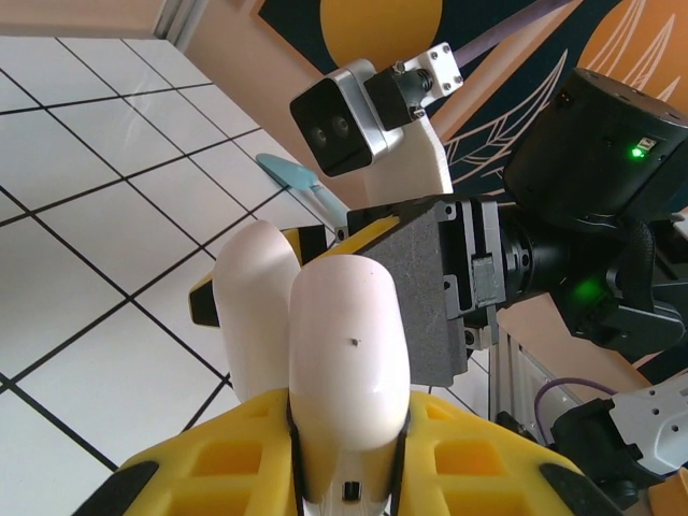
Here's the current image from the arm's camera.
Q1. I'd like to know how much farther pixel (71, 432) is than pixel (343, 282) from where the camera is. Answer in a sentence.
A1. Compared with pixel (343, 282), pixel (71, 432) is farther from the lens by 180 mm.

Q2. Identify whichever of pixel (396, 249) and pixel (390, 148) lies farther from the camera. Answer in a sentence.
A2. Of the pair pixel (396, 249) and pixel (390, 148), the one farther out is pixel (390, 148).

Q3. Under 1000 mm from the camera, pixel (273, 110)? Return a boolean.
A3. True

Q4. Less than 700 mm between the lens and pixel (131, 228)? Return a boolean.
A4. True

